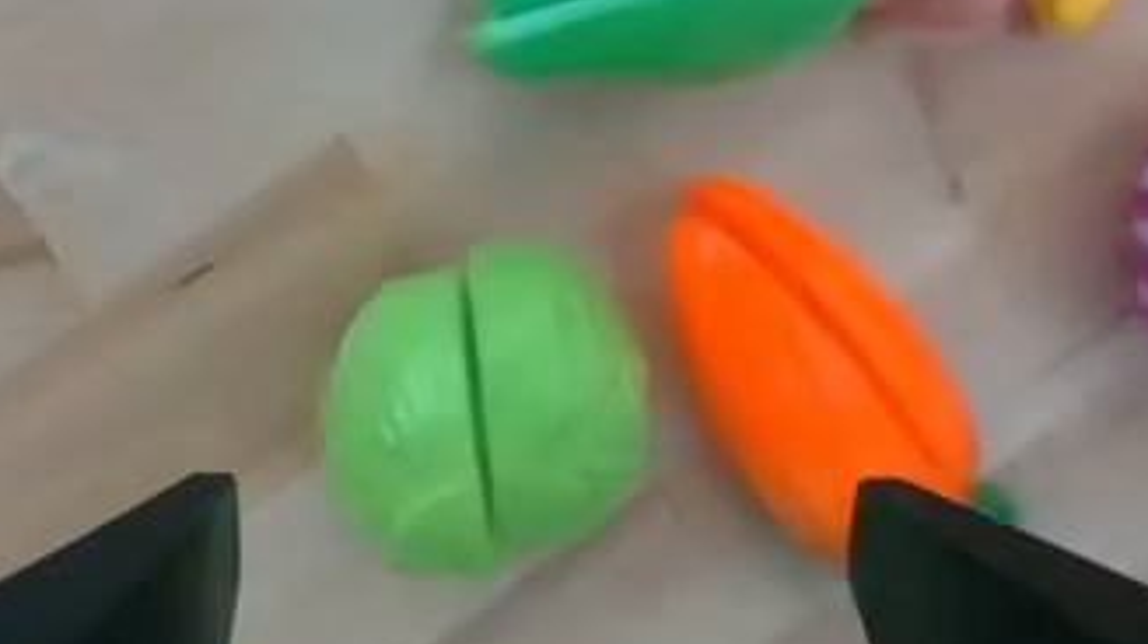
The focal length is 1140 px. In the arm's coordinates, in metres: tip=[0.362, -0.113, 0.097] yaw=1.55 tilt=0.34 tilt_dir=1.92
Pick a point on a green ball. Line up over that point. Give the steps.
Green ball: pixel (488, 379)
Where the gripper would land: (397, 377)
Error right in the picture ≈ 0.011 m
Error up in the picture ≈ 0.000 m
Picture right, in the arm's axes = (cos(yaw), sin(yaw)) = (cos(1.55), sin(1.55)) = (0.021, 1.000)
Picture up, in the arm's axes = (-sin(yaw), cos(yaw)) = (-1.000, 0.021)
Move = error right * picture right + error up * picture up = 0.011 * (0.021, 1.000) + 0.000 * (-1.000, 0.021) = (0.000, 0.011) m
Goal = tip + move = (0.362, -0.113) + (0.000, 0.011) = (0.362, -0.102) m
Length of the move = sqrt(0.000^2 + 0.011^2) = 0.011 m
Lined up to begin with (within 0.02 m)? 0.011 < 0.02, so yes
